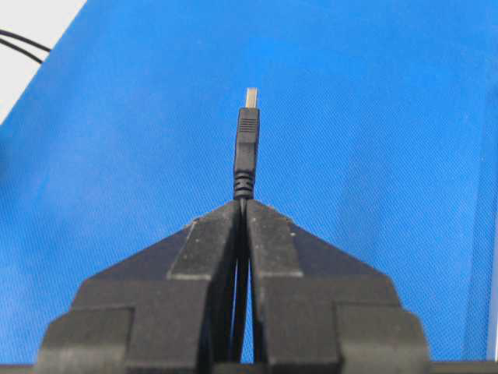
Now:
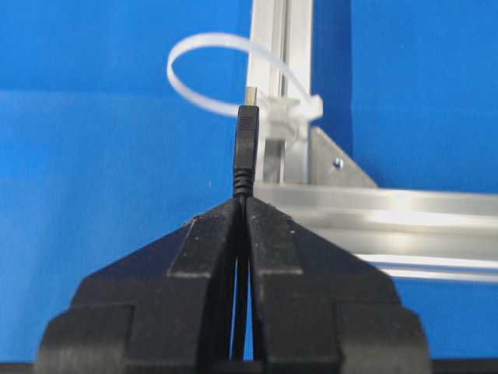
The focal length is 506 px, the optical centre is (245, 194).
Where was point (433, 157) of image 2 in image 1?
out of view
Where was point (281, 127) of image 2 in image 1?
out of view
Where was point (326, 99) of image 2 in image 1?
out of view
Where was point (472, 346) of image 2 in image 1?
out of view
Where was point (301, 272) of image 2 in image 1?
on the gripper
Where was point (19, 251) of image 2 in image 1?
out of view
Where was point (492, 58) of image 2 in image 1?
out of view
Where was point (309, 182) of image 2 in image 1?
out of view
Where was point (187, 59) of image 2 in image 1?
out of view
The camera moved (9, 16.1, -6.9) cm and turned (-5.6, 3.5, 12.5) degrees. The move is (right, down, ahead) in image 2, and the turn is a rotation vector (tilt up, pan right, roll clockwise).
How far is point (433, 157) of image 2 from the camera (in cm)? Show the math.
Match in image 1: out of view, so can't triangulate
Depth by eye ~ 24.1 cm
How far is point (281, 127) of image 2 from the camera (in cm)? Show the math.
Match in image 1: out of view, so can't triangulate
Depth by eye ~ 21.1 cm
